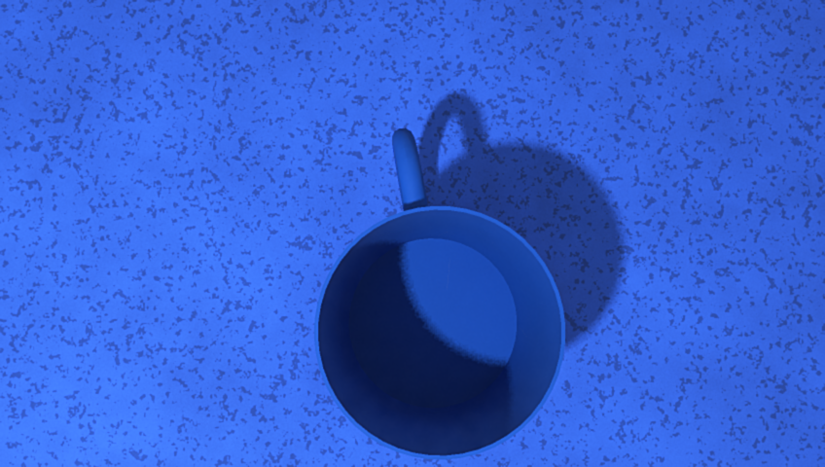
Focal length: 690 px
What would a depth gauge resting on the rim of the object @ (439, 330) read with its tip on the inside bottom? approx. 8.5 centimetres
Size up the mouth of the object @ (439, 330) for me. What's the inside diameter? approx. 9.4 centimetres
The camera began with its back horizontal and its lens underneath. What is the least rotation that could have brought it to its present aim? approx. 5°
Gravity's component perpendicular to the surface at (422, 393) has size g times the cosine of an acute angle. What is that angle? approx. 0°
